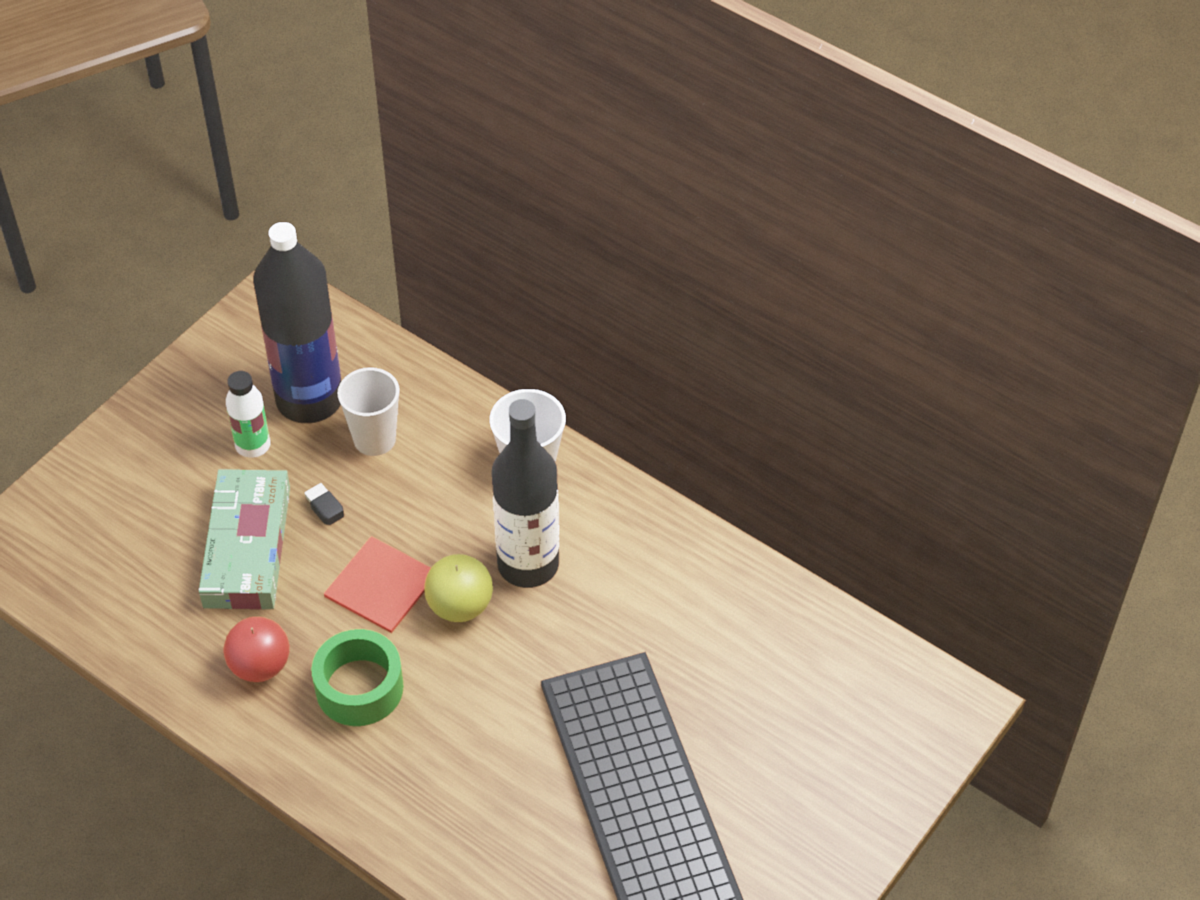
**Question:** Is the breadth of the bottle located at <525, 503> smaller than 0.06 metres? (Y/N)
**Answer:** N.

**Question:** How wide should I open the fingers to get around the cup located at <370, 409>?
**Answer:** About 0.06 metres.

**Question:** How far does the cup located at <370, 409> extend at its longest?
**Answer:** About 0.11 metres.

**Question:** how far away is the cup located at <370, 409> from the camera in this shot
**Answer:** About 2.79 metres.

